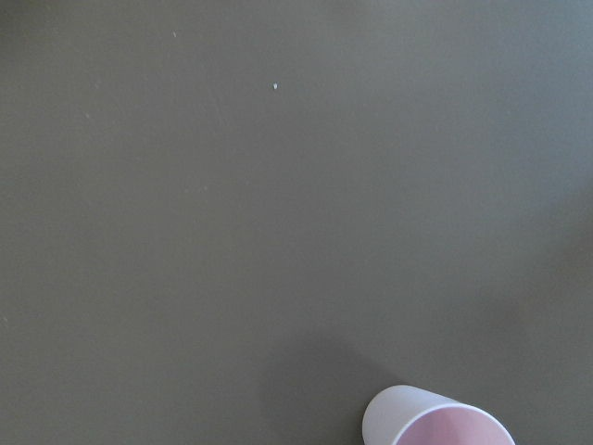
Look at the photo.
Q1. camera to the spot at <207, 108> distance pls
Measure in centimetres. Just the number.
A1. 32.4

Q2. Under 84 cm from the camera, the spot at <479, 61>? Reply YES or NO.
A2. YES

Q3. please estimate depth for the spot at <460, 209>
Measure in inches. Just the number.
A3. 13.2

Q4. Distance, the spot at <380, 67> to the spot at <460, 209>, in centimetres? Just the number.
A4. 12.9

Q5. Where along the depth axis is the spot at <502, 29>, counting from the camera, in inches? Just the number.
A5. 14.2

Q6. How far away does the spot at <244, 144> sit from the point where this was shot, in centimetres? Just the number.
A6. 32.4

